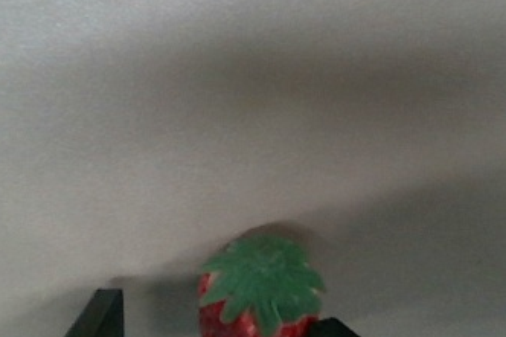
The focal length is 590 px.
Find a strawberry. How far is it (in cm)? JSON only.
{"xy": [259, 285], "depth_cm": 13.8}
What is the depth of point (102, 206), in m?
0.154
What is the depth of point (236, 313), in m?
0.136
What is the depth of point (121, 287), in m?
0.158
